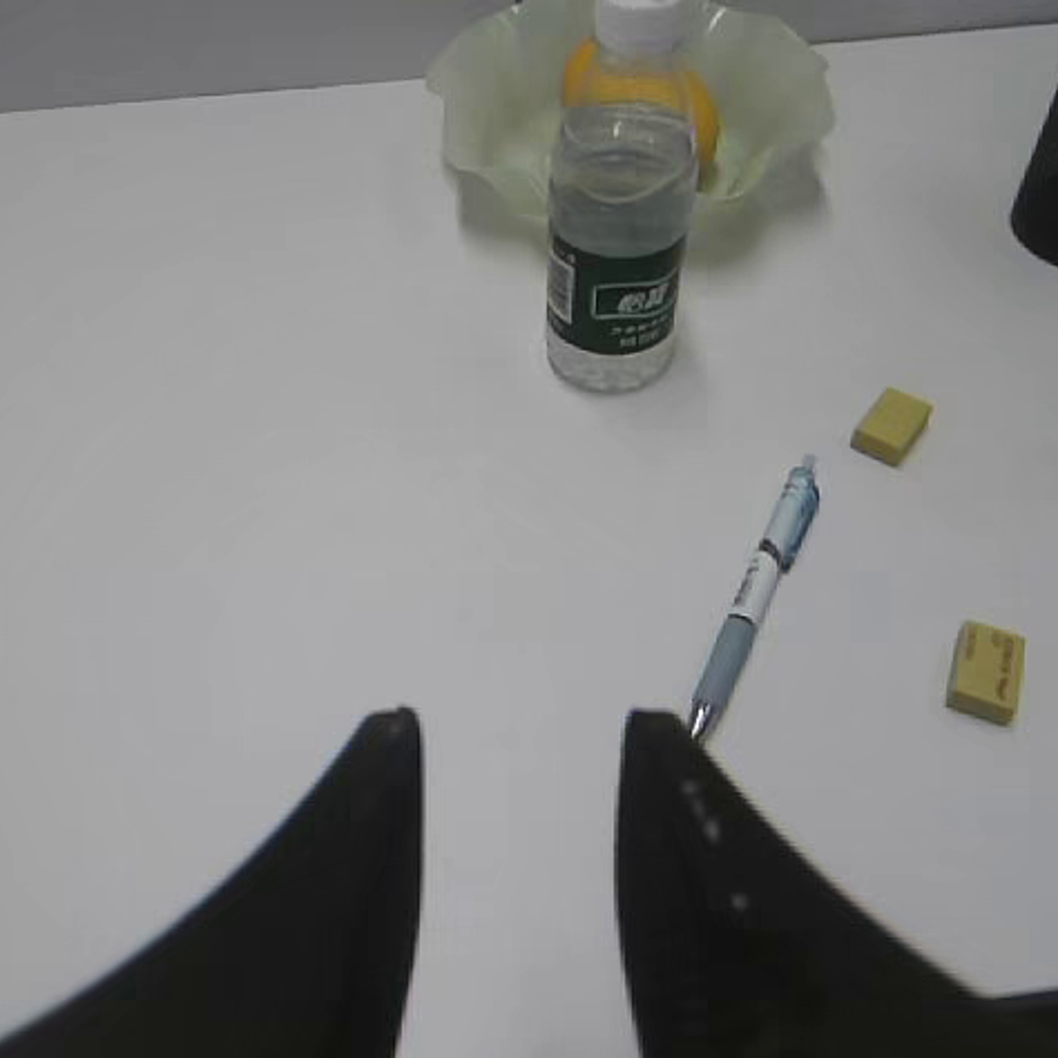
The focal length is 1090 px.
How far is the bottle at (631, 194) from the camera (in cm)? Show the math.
Real span ≈ 5.7 cm
Edges: (549, 193), (692, 196)
Span in the image = √((692 − 549)² + (196 − 193)²) = 143 px
Depth = focal length × real span / span in the image = 1090 × 5.7 / 143 = 43.4 cm
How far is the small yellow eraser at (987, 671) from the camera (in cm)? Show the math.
Real span ≈ 3.3 cm
Edges: (979, 716), (995, 628)
Span in the image = √((995 − 979)² + (716 − 628)²) = 89 px
Depth = focal length × real span / span in the image = 1090 × 3.3 / 89 = 40.4 cm
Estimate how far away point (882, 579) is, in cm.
42.7
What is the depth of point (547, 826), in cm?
36.4
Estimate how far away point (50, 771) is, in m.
0.384
